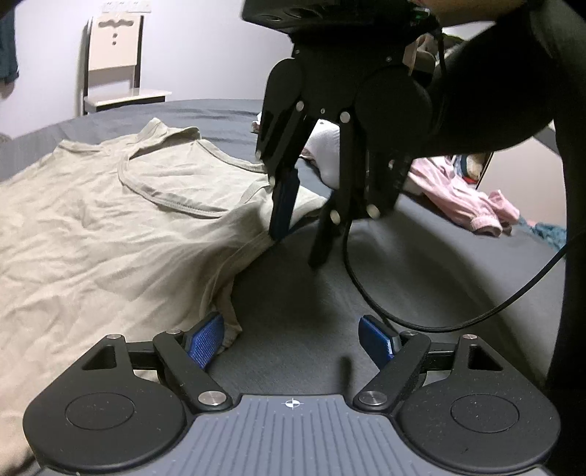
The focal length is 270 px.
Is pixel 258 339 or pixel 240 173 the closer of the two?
pixel 258 339

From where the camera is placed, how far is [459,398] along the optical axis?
2.08 inches

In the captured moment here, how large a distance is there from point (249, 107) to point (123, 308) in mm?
675

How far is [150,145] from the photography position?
33.3cm

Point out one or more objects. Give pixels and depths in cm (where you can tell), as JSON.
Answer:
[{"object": "pink garment", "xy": [462, 198], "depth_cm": 43.7}, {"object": "plain dark grey bed sheet", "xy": [421, 264], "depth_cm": 28.3}, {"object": "lilac-grey wall", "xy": [205, 48], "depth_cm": 150.4}, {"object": "white cloth", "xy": [326, 154], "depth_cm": 38.6}, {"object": "cream chair", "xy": [115, 55], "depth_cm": 100.8}, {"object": "teal cloth", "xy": [549, 234]}]

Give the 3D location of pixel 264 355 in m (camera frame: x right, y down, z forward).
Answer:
(-0.019, 0.063, 0.161)

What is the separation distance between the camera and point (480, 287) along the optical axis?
27.7 centimetres

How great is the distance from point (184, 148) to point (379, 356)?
37.6 cm

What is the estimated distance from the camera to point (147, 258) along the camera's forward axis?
0.622ft

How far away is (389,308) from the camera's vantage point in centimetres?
21.7

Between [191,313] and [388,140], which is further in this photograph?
[191,313]

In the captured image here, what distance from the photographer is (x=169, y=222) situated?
0.23m

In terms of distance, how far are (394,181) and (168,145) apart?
13.62 inches

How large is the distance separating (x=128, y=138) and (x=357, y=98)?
1.244 feet

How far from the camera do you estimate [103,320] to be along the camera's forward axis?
139 millimetres

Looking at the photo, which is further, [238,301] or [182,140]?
[182,140]

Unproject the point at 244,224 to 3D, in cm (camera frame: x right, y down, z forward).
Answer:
(-4.7, -2.8, 24.9)

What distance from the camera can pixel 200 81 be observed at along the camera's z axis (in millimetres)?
1670
